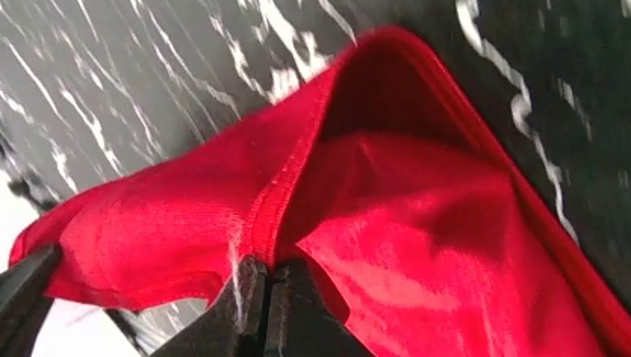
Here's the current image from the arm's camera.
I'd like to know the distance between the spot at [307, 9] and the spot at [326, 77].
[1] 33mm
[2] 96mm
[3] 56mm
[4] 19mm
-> [4] 19mm
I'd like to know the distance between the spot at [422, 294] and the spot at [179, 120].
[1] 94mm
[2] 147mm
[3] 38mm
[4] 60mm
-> [2] 147mm
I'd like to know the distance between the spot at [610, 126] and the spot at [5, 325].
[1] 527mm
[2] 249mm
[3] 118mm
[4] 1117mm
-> [2] 249mm
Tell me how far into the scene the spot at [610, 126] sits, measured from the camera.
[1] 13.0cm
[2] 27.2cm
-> [1] 13.0cm
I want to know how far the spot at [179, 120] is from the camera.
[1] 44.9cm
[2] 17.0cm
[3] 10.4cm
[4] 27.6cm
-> [4] 27.6cm
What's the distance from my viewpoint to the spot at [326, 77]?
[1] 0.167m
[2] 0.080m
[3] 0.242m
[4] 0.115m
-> [1] 0.167m
